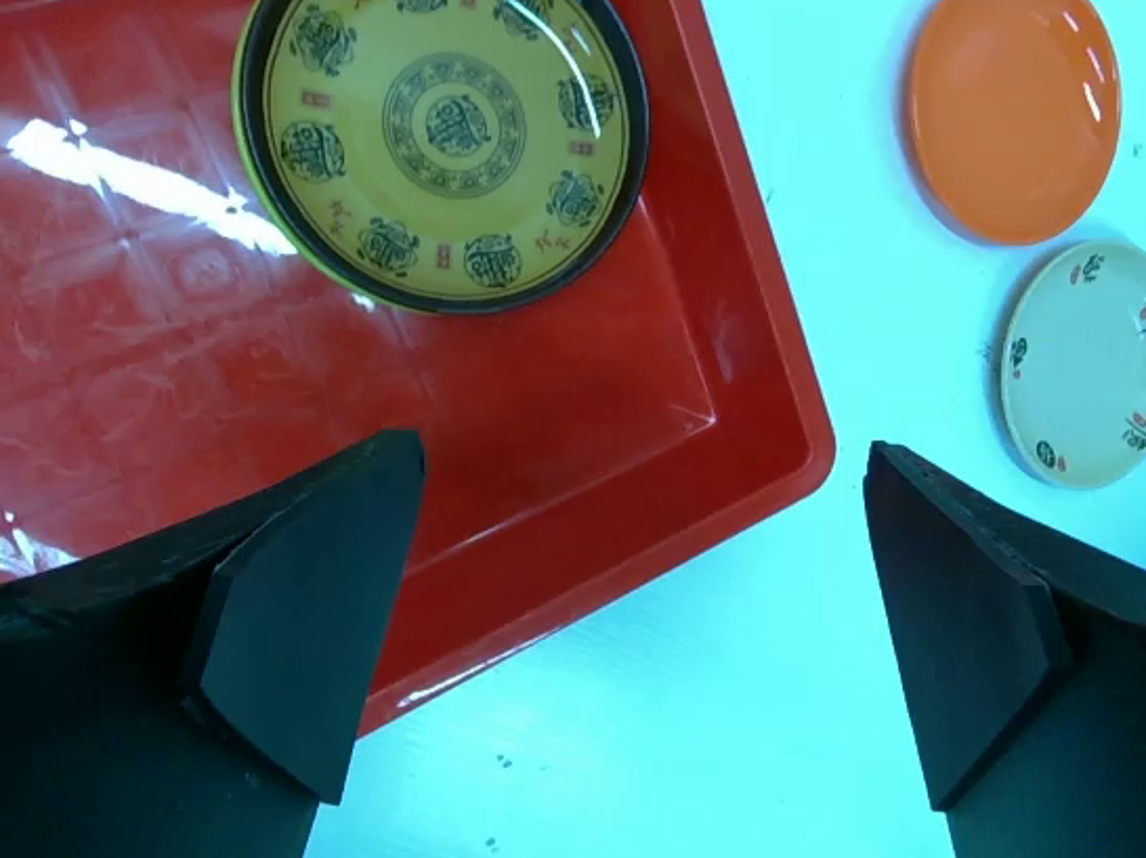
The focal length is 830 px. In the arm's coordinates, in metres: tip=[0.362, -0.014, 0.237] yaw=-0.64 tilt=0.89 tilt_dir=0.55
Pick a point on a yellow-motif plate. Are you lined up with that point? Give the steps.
Yellow-motif plate: pixel (441, 97)
Going straight down, the gripper lands at: (443, 361)
Error right in the image ≈ -0.004 m
Error up in the image ≈ 0.104 m
Image right, in the arm's axes = (cos(yaw), sin(yaw)) = (cos(-0.64), sin(-0.64)) = (0.802, -0.597)
Image up, in the arm's axes = (-sin(yaw), cos(yaw)) = (0.597, 0.802)
Move = error right · image right + error up · image up = -0.004 · (0.802, -0.597) + 0.104 · (0.597, 0.802) = (0.059, 0.086) m
Goal = tip + move = (0.362, -0.014) + (0.059, 0.086) = (0.421, 0.072) m
Length of the move = √(0.059² + 0.086²) = 0.104 m
Lined up (within 0.02 m)? 0.104 ≥ 0.02, so no
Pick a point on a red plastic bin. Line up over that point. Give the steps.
Red plastic bin: pixel (618, 422)
Going straight down, the gripper lands at: (443, 361)
Error right in the image ≈ 0.080 m
Error up in the image ≈ -0.030 m
Image right, in the arm's axes = (cos(yaw), sin(yaw)) = (cos(-0.64), sin(-0.64)) = (0.802, -0.597)
Image up, in the arm's axes = (-sin(yaw), cos(yaw)) = (0.597, 0.802)
Move = error right · image right + error up · image up = 0.080 · (0.802, -0.597) + (-0.030) · (0.597, 0.802) = (0.046, -0.072) m
Goal = tip + move = (0.362, -0.014) + (0.046, -0.072) = (0.408, -0.086) m
Length of the move = √(0.046² + (-0.072)²) = 0.085 m
Lined up to begin with (within 0.02 m)? 0.085 ≥ 0.02, so no
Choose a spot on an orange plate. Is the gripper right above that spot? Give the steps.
Orange plate: pixel (1014, 80)
Going straight down, the gripper lands at: (443, 361)
Error right in the image ≈ 0.308 m
Error up in the image ≈ 0.149 m
Image right, in the arm's axes = (cos(yaw), sin(yaw)) = (cos(-0.64), sin(-0.64)) = (0.802, -0.597)
Image up, in the arm's axes = (-sin(yaw), cos(yaw)) = (0.597, 0.802)
Move = error right · image right + error up · image up = 0.308 · (0.802, -0.597) + 0.149 · (0.597, 0.802) = (0.336, -0.064) m
Goal = tip + move = (0.362, -0.014) + (0.336, -0.064) = (0.698, -0.078) m
Length of the move = √(0.336² + (-0.064)²) = 0.342 m
Lined up (within 0.02 m)? 0.342 ≥ 0.02, so no
